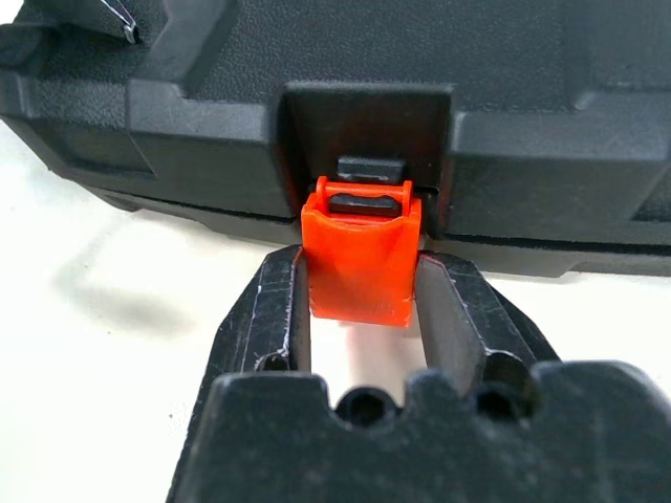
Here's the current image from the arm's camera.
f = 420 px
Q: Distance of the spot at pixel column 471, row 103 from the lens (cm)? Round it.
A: 8
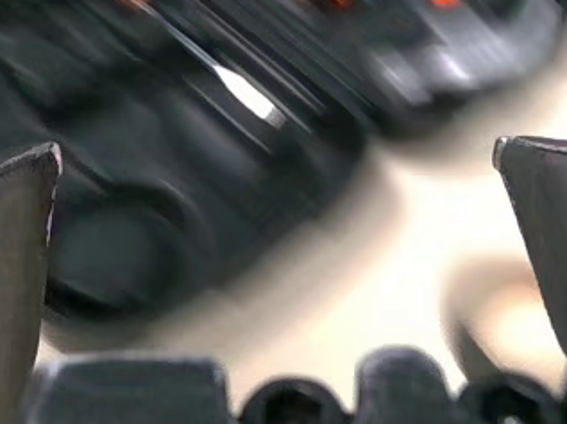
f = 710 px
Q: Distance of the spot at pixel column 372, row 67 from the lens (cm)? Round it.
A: 29
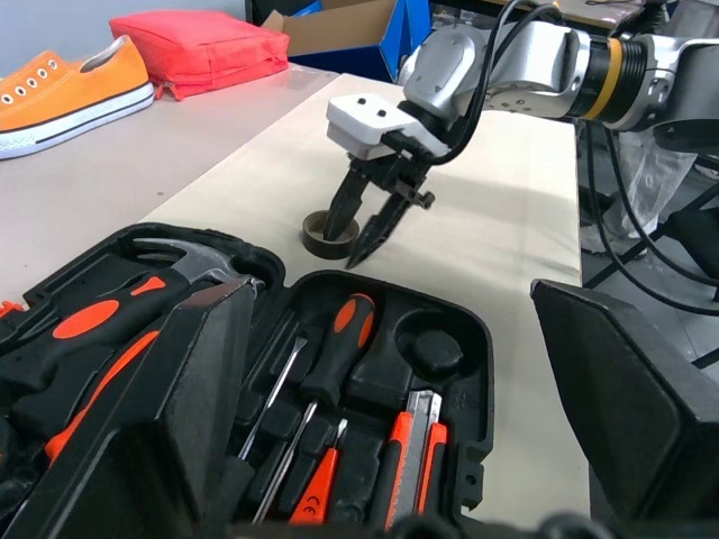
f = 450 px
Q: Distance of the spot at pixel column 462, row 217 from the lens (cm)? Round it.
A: 43
